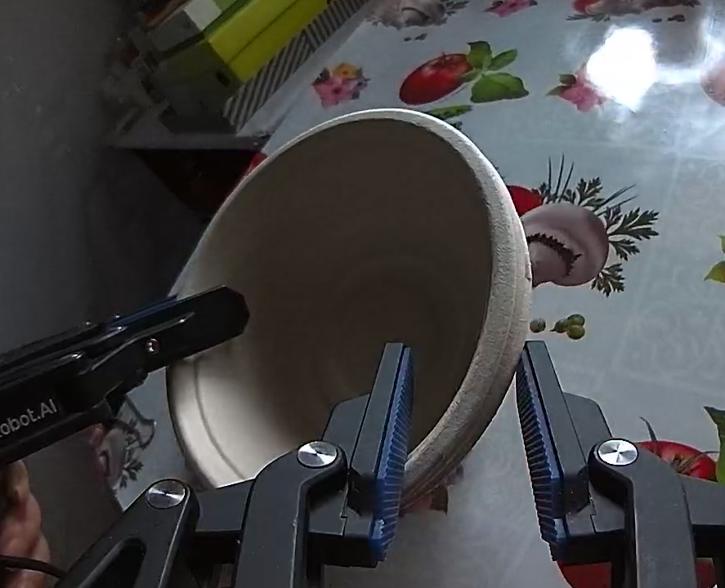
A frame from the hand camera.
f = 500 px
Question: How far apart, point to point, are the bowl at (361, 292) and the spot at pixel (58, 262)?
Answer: Somewhere around 41.8 inches.

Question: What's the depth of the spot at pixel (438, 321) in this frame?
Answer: It's about 6.6 inches away.

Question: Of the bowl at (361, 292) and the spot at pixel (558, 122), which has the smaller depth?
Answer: Going with the bowl at (361, 292).

